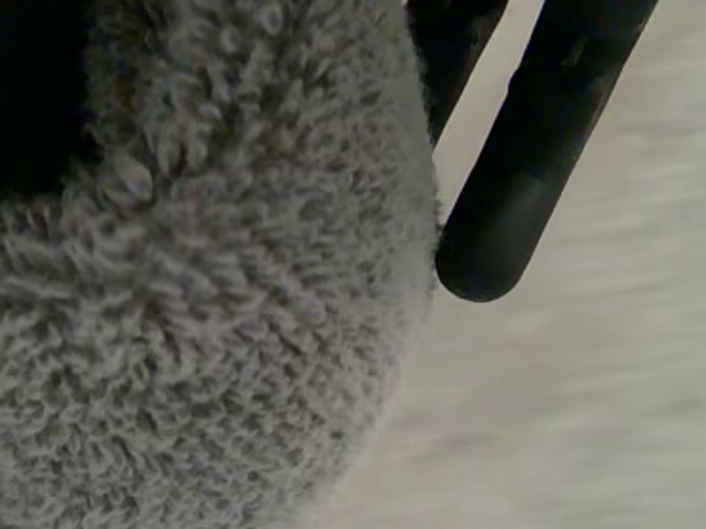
In camera coordinates, the surface at column 455, row 505 has a depth of 54.3cm.
Relative to the camera, the surface at column 571, row 107 sits at a depth of 13.1cm.
From the lens, the surface at column 490, row 73 is about 61.0cm away.
